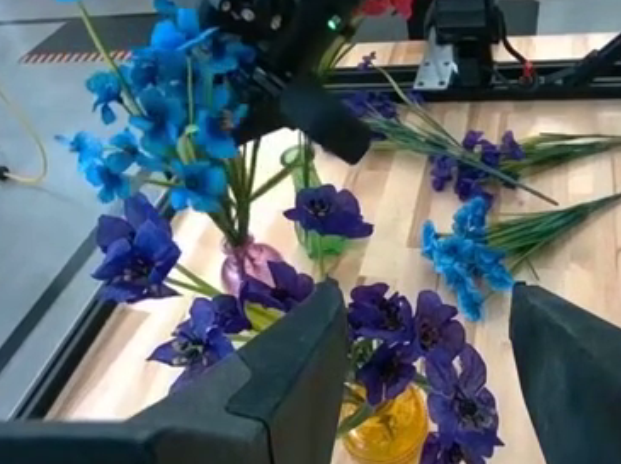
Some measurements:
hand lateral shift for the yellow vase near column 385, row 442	left by 0.8 cm
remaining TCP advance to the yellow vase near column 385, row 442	20.3 cm
